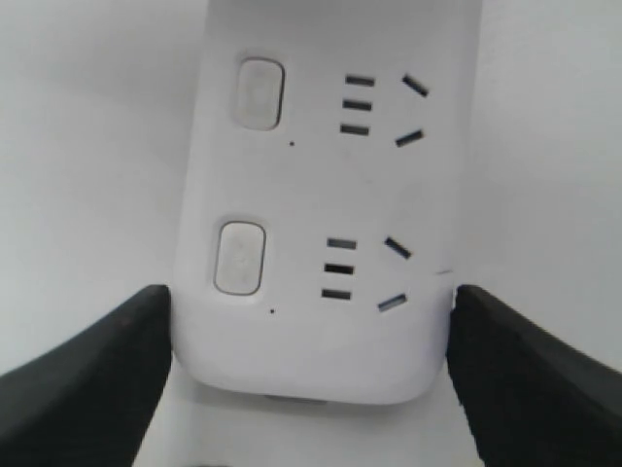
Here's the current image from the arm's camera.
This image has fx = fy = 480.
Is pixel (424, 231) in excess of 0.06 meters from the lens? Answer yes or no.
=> Yes.
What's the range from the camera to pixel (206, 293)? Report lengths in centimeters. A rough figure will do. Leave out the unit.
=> 11
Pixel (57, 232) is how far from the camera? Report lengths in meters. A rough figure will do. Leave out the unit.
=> 0.14
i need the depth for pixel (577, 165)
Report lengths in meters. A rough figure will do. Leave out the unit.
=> 0.15
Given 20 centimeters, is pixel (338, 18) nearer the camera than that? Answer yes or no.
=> Yes.
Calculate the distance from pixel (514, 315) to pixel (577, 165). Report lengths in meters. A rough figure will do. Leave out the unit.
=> 0.08
